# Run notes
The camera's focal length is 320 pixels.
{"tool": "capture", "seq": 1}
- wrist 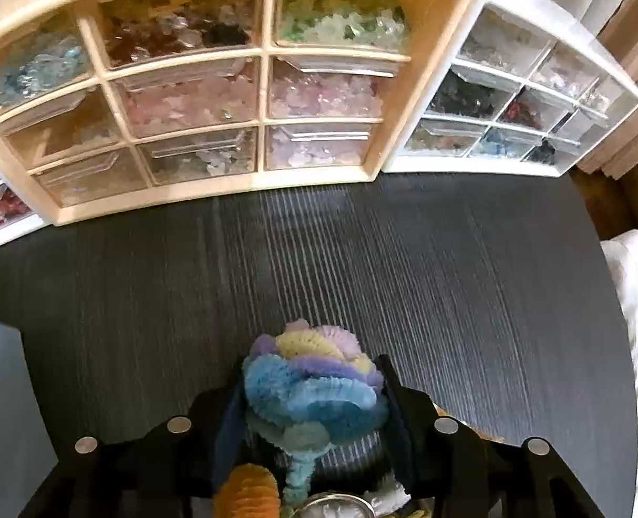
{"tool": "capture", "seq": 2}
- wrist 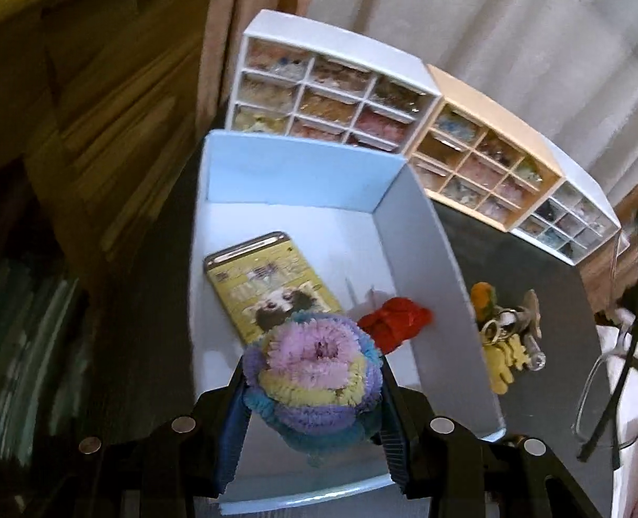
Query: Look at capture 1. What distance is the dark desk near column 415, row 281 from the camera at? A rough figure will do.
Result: Approx. 15 cm.
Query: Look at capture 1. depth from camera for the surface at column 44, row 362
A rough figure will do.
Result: Approx. 11 cm.
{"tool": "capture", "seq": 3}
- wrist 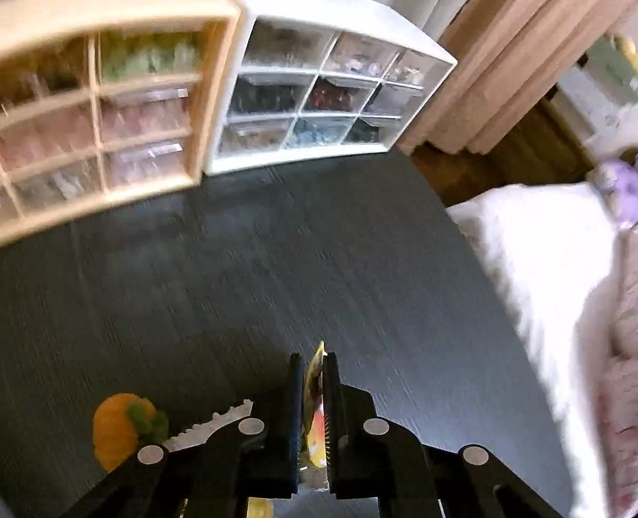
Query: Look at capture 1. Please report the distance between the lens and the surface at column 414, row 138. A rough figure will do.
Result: Approx. 16 cm.
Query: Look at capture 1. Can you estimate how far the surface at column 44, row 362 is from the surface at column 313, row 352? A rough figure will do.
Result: Approx. 13 cm.
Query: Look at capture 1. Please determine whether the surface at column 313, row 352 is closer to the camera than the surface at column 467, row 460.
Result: No.
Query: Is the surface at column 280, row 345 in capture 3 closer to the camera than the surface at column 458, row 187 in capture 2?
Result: Yes.
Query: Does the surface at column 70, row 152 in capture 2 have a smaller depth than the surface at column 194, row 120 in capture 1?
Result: No.
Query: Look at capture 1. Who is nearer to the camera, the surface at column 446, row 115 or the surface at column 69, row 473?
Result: The surface at column 69, row 473.
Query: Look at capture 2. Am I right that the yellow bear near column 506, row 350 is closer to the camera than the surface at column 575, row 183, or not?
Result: Yes.
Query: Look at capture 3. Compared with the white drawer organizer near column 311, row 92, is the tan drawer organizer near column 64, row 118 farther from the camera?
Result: No.
